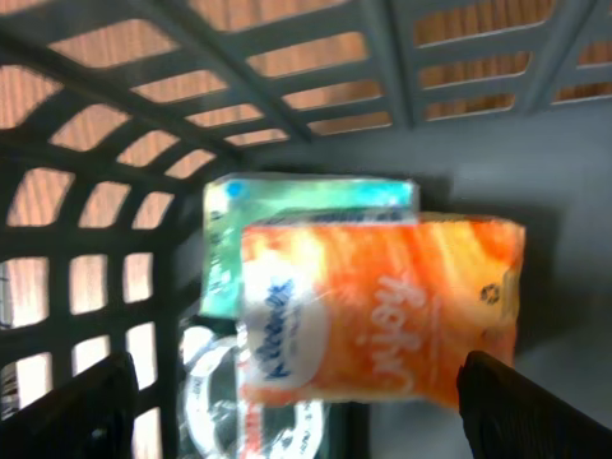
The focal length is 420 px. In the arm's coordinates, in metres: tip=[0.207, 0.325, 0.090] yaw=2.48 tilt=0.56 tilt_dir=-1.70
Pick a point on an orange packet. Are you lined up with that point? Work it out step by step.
Orange packet: pixel (376, 300)
Where the gripper would land: (307, 357)
Gap right in the picture ≈ 0.018 m
Gap up in the picture ≈ 0.016 m
Picture right, in the arm's axes = (cos(yaw), sin(yaw)) = (cos(2.48), sin(2.48)) = (-0.789, 0.614)
Picture up, in the arm's axes = (-sin(yaw), cos(yaw)) = (-0.614, -0.789)
Move = gap right · picture right + gap up · picture up = 0.018 · (-0.789, 0.614) + 0.016 · (-0.614, -0.789) = (-0.024, -0.002) m
Target = tip + move = (0.207, 0.325) + (-0.024, -0.002) = (0.183, 0.323) m
Distance to move = √((-0.024)² + (-0.002)²) = 0.024 m
Lined up (within 0.02 m)? 0.024 ≥ 0.02, so no
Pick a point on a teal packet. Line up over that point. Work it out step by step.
Teal packet: pixel (246, 198)
Where the gripper would land: (307, 357)
Gap right in the picture ≈ -0.029 m
Gap up in the picture ≈ 0.046 m
Picture right, in the arm's axes = (cos(yaw), sin(yaw)) = (cos(2.48), sin(2.48)) = (-0.789, 0.614)
Picture up, in the arm's axes = (-sin(yaw), cos(yaw)) = (-0.614, -0.789)
Move = gap right · picture right + gap up · picture up = -0.029 · (-0.789, 0.614) + 0.046 · (-0.614, -0.789) = (-0.005, -0.054) m
Target = tip + move = (0.207, 0.325) + (-0.005, -0.054) = (0.202, 0.271) m
Distance to move = √((-0.005)² + (-0.054)²) = 0.054 m
Already lined up (within 0.02 m)? 0.054 ≥ 0.02, so no
